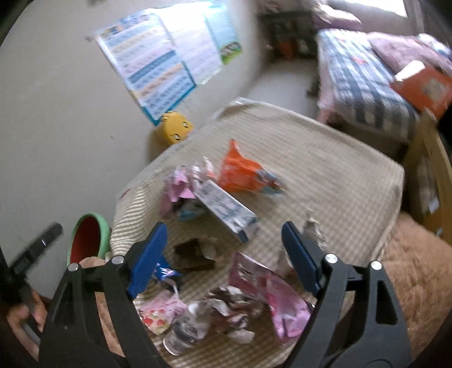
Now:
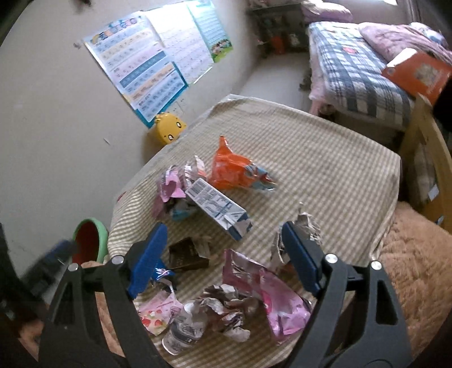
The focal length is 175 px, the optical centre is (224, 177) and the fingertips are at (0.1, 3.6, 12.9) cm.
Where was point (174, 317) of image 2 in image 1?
[177, 317]
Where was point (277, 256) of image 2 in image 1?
[284, 260]
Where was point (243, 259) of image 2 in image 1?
[250, 261]
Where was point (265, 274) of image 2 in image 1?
[271, 277]
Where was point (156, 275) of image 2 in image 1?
[160, 274]
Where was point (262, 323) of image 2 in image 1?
[265, 325]
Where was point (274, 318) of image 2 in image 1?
[278, 321]
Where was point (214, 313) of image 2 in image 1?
[219, 314]
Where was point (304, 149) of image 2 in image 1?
[312, 157]
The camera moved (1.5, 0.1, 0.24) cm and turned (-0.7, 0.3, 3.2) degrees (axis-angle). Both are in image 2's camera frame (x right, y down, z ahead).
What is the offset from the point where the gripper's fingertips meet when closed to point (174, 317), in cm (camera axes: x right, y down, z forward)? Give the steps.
Match in image 1: (177, 317)
Lens distortion: too large to triangulate
Depth ≈ 18.5 cm
Right of the camera ≈ -7.4 cm
Down from the camera ≈ 20.3 cm
From the fingertips = (right, down, depth) − fingertips = (-7.4, 20.3, 18.5) − (0.1, 3.6, 12.9) = (-7.5, 16.7, 5.6) cm
Between the fingers? no
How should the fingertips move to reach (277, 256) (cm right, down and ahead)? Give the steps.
Match in image 1: (284, 260)
Lens distortion: too large to triangulate
Depth ≈ 17.3 cm
Right of the camera ≈ 5.8 cm
Down from the camera ≈ 8.7 cm
From the fingertips = (right, down, depth) − fingertips = (5.8, 8.7, 17.3) − (0.1, 3.6, 12.9) = (5.7, 5.1, 4.4) cm
Between the fingers? no
